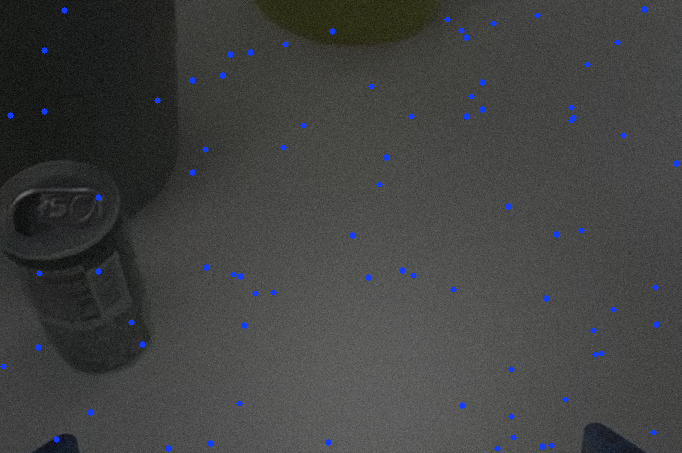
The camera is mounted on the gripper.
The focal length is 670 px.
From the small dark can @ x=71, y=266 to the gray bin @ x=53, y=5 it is 4.2 inches.
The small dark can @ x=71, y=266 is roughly 1.9 inches across.
